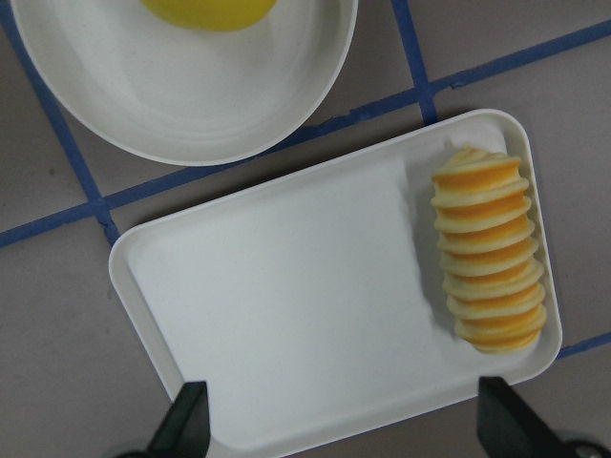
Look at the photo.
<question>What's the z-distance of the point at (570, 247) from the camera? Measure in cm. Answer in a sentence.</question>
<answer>It's about 34.1 cm away.</answer>
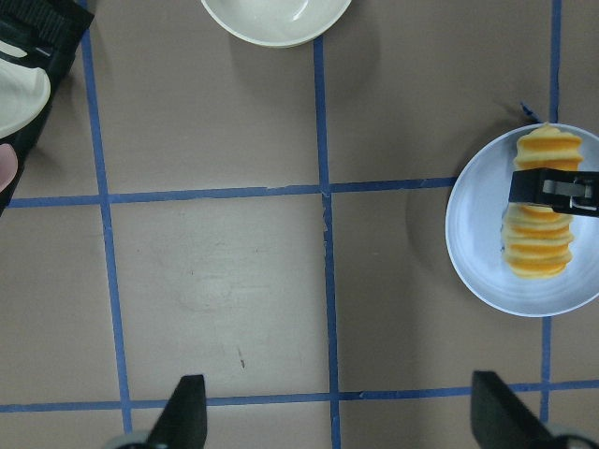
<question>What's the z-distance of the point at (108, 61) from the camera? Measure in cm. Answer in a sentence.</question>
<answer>It's about 45.1 cm away.</answer>
